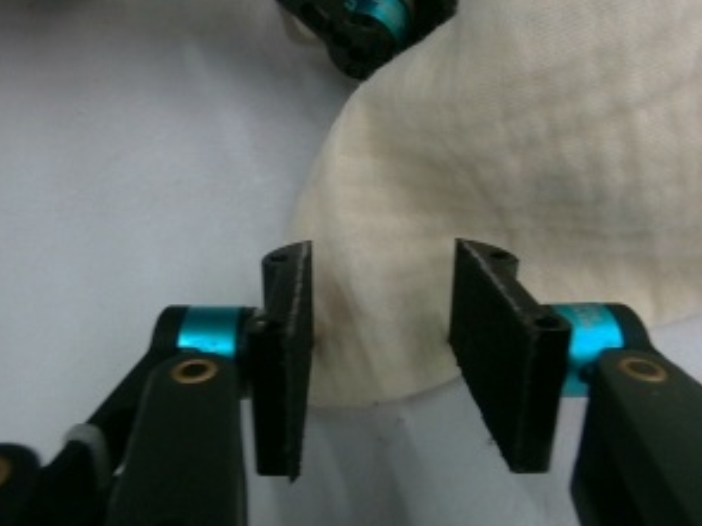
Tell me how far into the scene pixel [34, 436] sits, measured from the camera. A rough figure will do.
4 in
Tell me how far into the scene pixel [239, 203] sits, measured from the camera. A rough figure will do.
5 in
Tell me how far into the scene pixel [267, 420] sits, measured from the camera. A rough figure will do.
3 in
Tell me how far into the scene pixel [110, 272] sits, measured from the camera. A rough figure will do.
5 in
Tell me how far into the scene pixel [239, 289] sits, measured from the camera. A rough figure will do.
5 in
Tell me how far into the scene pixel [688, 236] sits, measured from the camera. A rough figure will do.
4 in
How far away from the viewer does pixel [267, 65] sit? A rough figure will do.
6 in
